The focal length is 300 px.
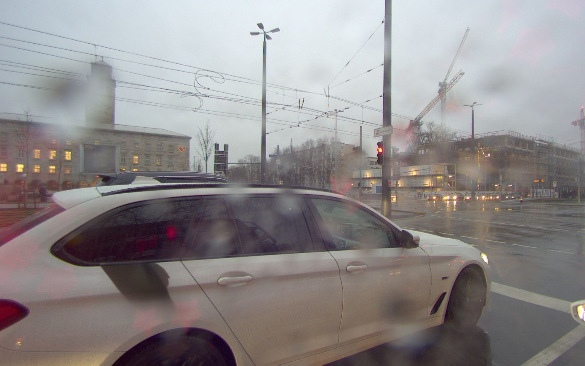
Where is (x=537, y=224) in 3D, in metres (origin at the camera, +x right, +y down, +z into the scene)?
(9.37, 1.47, 11.60)

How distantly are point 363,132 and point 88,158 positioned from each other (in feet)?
154

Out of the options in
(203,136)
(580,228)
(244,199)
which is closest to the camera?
(244,199)

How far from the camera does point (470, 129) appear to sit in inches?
1834

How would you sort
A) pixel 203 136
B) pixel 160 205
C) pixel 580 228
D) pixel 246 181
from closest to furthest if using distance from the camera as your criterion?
pixel 160 205 → pixel 246 181 → pixel 580 228 → pixel 203 136

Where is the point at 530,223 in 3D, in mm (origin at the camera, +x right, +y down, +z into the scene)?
(9355, 1448, 11895)

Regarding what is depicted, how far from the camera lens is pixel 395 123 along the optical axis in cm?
1432

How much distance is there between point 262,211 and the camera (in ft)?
7.72

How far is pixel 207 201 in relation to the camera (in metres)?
2.08

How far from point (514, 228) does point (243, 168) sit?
38.1 ft

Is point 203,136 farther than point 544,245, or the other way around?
point 203,136

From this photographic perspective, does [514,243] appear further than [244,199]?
Yes

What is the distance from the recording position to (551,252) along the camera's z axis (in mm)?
6902

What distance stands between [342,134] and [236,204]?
13557 millimetres

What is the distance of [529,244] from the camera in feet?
25.4

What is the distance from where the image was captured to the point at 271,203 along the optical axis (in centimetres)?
229

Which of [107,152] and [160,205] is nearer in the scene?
[160,205]

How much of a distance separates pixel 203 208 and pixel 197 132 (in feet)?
70.6

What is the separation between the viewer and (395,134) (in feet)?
47.6

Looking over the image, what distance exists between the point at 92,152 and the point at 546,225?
177 feet

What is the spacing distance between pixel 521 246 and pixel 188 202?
8.37 m

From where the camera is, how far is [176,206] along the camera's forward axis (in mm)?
1963

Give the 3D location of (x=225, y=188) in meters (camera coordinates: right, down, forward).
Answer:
(-0.49, 0.02, 2.12)
